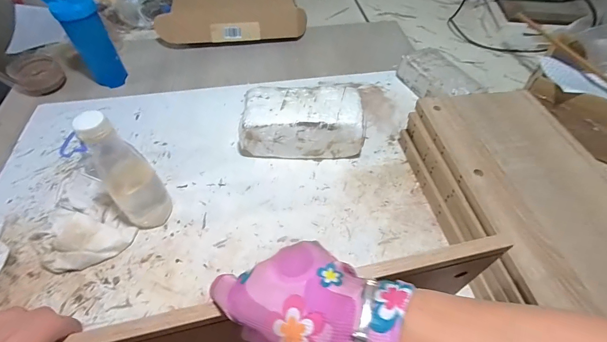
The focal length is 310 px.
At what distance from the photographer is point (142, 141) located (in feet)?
2.250

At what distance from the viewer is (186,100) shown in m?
0.762

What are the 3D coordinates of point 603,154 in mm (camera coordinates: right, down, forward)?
(655, -36, 671)

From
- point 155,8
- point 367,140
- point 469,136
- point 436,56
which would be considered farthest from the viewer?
point 155,8

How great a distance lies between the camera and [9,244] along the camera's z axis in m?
0.538

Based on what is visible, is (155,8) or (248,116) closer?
(248,116)

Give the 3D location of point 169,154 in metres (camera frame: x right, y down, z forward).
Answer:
(-0.292, -0.035, 0.667)

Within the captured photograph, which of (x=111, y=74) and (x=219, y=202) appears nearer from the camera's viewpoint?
(x=219, y=202)

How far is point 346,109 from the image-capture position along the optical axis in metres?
0.589

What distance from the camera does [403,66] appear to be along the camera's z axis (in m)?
0.803

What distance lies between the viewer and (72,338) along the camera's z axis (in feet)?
0.747

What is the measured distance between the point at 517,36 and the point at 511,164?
28.39 inches

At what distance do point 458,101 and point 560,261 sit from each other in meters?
0.328

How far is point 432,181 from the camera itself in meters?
0.565

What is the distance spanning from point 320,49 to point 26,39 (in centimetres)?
108.0

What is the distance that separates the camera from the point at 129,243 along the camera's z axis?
53.5 centimetres

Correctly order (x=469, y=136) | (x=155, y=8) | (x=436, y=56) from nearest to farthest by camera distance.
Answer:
(x=469, y=136), (x=436, y=56), (x=155, y=8)

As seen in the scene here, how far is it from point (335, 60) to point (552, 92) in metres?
0.537

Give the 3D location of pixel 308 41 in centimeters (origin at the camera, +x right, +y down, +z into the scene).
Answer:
(1.5, -39.5, 93.7)

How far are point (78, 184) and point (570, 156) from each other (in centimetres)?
85.2

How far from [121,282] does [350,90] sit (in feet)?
1.767

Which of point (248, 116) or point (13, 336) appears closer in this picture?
point (13, 336)

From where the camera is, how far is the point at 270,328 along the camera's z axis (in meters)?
0.196
